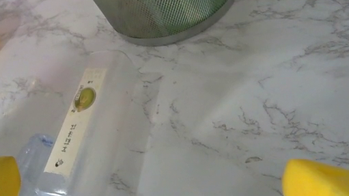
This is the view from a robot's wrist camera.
lateral correction for the pale label located at 73,133 = Left
the pale label located at 73,133 camera distance = 27.2 cm
